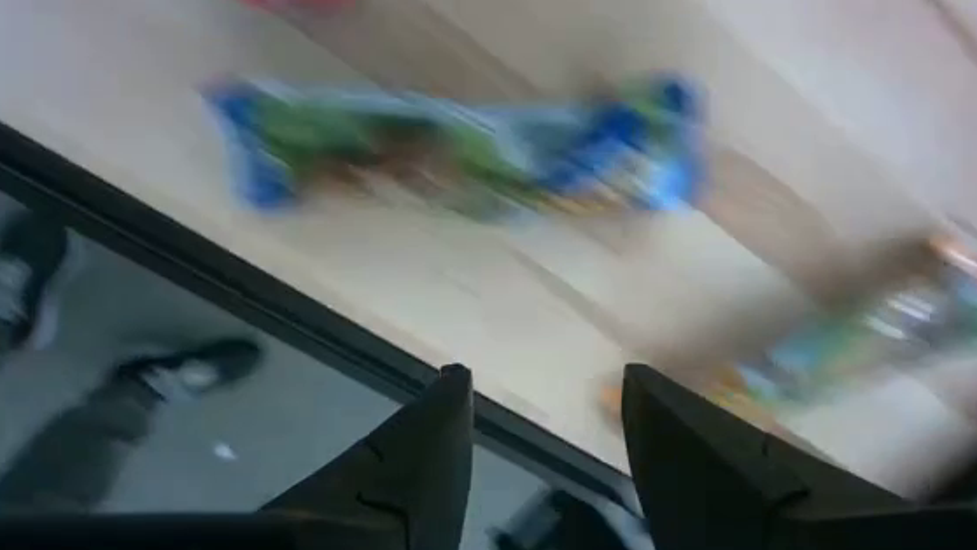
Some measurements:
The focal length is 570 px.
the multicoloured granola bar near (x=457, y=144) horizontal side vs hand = left
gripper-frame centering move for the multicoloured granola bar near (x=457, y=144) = left 23 mm, up 41 mm
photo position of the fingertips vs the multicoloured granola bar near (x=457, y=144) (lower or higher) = lower
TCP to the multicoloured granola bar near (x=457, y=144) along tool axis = 54 mm
